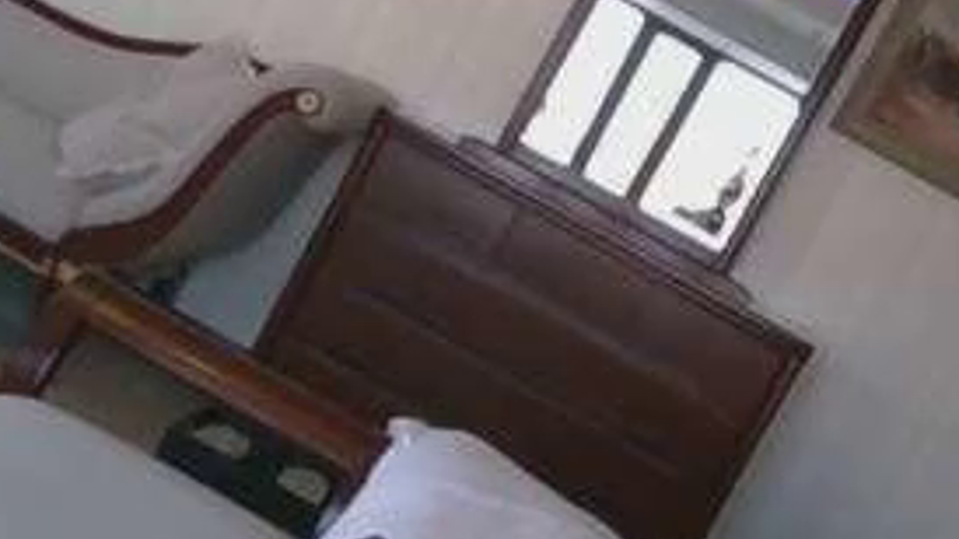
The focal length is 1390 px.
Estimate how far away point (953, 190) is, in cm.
366.9
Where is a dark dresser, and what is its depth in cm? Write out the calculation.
Position in the image: (463, 299)
Edge pixels: (322, 225), (749, 450)
Span in pixels = sqrt((749 - 322)**2 + (450 - 225)**2) = 483 px
True span ~ 112.9 cm
Depth = focal length * true span / span in pixels = 1390 * 112.9 / 483 = 324.9 cm
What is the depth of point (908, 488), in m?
3.711
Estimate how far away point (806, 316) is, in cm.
369.5
